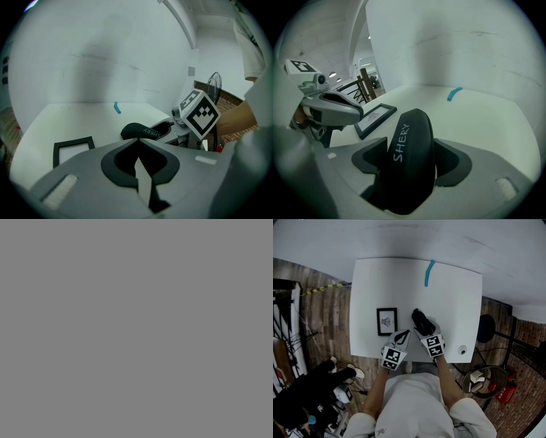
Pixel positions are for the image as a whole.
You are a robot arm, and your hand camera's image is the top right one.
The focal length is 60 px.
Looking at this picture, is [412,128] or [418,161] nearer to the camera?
[418,161]

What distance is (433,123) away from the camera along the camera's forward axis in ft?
0.51

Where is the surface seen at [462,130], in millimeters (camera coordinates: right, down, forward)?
(118, 51, 117)

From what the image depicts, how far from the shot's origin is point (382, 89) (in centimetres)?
412.2

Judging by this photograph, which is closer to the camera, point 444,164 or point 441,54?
point 444,164

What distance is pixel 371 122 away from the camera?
187 millimetres

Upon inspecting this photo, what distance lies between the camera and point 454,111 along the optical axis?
0.17 m

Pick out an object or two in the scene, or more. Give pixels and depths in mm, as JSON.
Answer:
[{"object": "case", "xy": [407, 159], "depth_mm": 61}]

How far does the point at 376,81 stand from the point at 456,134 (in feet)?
16.32

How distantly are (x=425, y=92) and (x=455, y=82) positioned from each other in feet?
0.56

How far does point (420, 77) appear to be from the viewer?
41.6 cm

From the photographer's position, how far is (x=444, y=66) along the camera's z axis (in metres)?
0.28

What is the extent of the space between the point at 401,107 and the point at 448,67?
0.31 metres

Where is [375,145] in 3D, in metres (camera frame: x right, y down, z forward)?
(-0.044, 0.048, 0.070)

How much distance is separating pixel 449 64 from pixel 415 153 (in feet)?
1.27

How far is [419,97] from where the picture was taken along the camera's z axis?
0.29 m

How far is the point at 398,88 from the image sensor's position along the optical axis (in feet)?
1.62

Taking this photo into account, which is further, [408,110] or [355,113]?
[408,110]
